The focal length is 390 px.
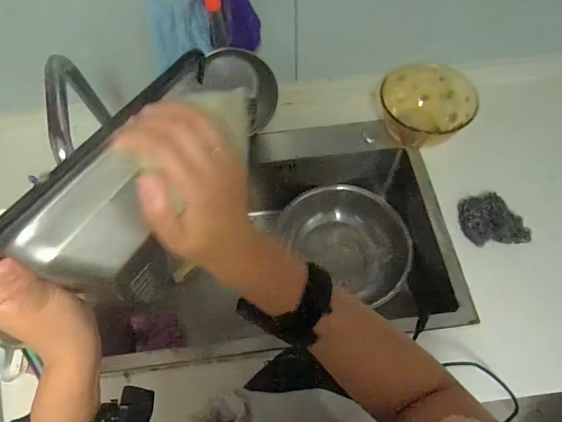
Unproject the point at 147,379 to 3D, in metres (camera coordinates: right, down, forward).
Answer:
(-0.212, 0.268, 0.618)

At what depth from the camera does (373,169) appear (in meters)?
0.84

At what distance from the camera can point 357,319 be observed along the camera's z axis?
40.1 centimetres

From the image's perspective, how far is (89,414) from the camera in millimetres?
322

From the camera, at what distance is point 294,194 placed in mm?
870

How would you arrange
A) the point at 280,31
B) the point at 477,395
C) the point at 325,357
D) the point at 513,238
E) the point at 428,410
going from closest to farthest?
the point at 428,410
the point at 325,357
the point at 477,395
the point at 513,238
the point at 280,31

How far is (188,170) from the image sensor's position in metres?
0.26

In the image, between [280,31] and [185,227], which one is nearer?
[185,227]

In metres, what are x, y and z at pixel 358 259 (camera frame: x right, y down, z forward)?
(0.183, 0.115, 0.912)

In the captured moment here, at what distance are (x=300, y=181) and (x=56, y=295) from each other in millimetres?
625

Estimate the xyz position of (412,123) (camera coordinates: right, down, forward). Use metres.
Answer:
(0.263, -0.176, 0.776)

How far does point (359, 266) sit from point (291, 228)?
0.18m

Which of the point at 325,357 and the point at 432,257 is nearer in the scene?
the point at 325,357

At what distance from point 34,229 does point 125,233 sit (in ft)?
0.18

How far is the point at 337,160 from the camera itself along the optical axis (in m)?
0.84

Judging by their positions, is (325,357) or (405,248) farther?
(405,248)

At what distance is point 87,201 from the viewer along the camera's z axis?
25.7 cm

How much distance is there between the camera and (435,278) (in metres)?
0.71

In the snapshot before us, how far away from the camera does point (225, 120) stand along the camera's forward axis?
0.31 metres

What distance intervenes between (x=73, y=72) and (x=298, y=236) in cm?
55.4

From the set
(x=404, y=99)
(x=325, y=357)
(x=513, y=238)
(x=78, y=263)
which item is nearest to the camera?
(x=78, y=263)

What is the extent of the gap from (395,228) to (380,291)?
148 millimetres

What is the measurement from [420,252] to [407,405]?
1.516 ft
